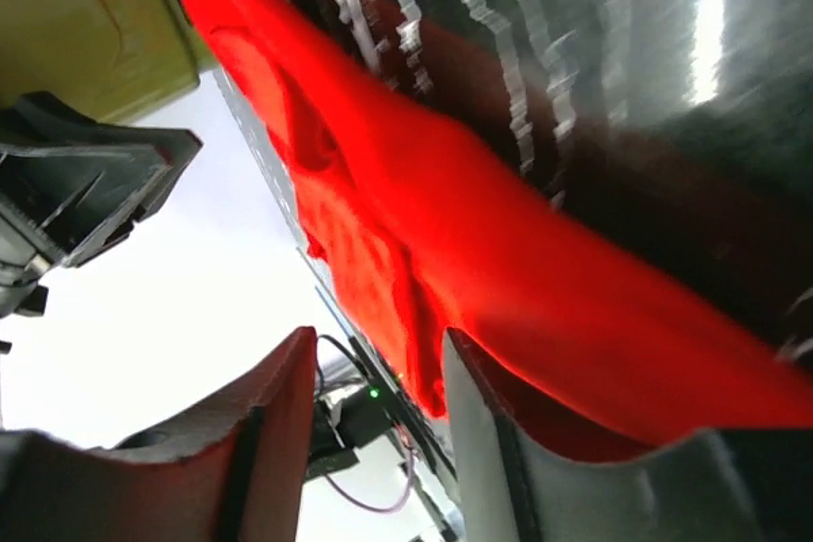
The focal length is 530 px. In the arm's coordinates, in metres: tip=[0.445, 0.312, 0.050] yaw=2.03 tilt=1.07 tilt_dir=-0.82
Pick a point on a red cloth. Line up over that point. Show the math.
Red cloth: at (435, 240)
Going straight down, the gripper lands at: (486, 272)
Error right in the image ≈ 0.003 m
Error up in the image ≈ 0.047 m
Image right, in the arm's axes = (cos(yaw), sin(yaw)) = (cos(2.03), sin(2.03)) = (-0.443, 0.896)
Image up, in the arm's axes = (-sin(yaw), cos(yaw)) = (-0.896, -0.443)
Move = error right * image right + error up * image up = 0.003 * (-0.443, 0.896) + 0.047 * (-0.896, -0.443) = (-0.043, -0.018) m
New position = tip + move = (0.445, 0.312) + (-0.043, -0.018) = (0.402, 0.294) m
Length of the move = sqrt((-0.043)^2 + (-0.018)^2) = 0.047 m
Lined up already (within 0.02 m)? 0.047 >= 0.02, so no
